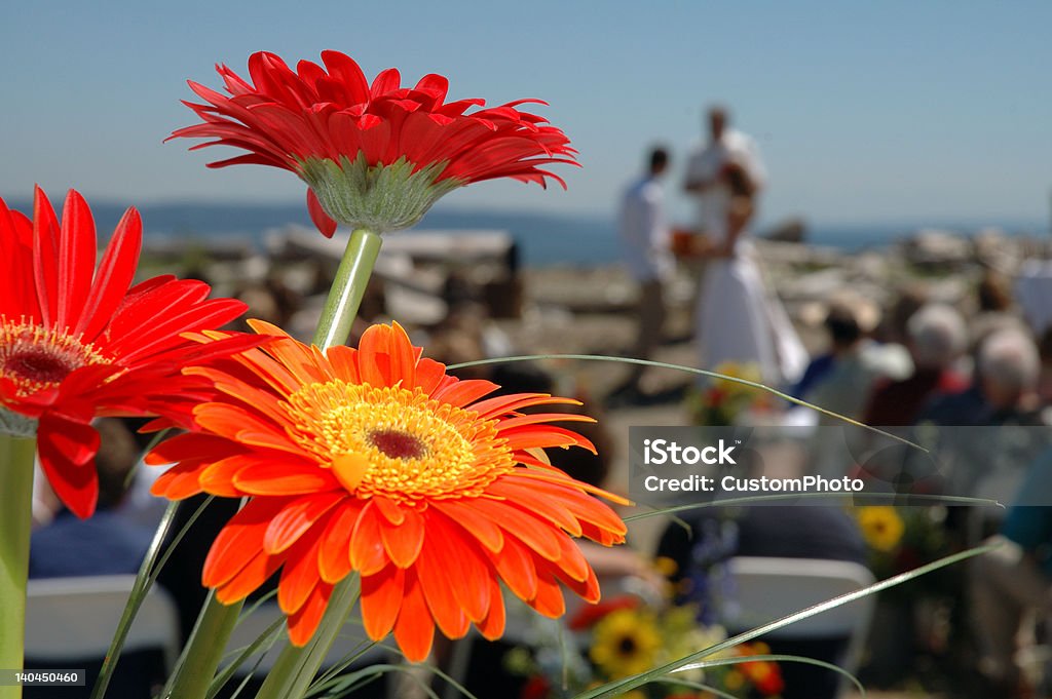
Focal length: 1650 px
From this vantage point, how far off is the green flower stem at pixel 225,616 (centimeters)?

35.2

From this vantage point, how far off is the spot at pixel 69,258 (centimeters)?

36.1

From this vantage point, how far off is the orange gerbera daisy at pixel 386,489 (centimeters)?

35.1

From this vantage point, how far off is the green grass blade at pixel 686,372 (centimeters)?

39.5

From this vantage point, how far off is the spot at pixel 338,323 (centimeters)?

36.6

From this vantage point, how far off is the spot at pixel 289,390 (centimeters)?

35.8

